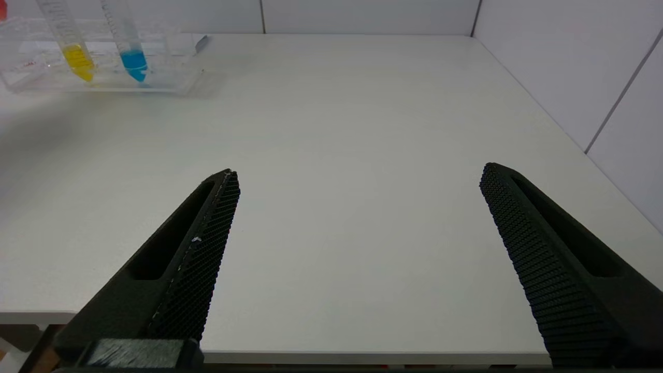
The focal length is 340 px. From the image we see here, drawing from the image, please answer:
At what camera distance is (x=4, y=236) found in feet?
0.970

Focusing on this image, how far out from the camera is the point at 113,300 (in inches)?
2.74

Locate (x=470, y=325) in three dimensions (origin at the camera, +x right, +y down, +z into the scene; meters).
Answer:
(0.097, 0.096, 0.239)

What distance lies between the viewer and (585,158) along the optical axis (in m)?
0.377

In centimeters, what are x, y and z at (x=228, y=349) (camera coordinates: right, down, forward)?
(-7.1, 10.7, 22.6)

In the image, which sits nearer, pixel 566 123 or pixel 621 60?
pixel 621 60

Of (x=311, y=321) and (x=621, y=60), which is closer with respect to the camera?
(x=311, y=321)

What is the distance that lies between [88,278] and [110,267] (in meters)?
0.016

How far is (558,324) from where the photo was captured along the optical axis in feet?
0.256

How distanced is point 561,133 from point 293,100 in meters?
0.351

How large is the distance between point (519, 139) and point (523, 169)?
0.061 m

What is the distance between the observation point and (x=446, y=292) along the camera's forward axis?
0.257 m

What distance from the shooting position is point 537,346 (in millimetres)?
229

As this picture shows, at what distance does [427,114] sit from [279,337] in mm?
342

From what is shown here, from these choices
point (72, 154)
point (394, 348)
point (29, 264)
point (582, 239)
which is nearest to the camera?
point (582, 239)

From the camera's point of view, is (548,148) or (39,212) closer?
(39,212)

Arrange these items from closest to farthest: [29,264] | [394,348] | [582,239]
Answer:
1. [582,239]
2. [394,348]
3. [29,264]

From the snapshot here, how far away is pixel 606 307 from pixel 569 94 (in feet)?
1.449

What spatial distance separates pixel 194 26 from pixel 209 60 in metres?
0.164

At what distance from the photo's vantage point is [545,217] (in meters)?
0.094

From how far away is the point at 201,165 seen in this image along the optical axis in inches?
14.62

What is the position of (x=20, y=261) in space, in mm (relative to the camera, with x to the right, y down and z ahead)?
(-259, 58, 277)

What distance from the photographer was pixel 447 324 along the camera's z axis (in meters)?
0.240
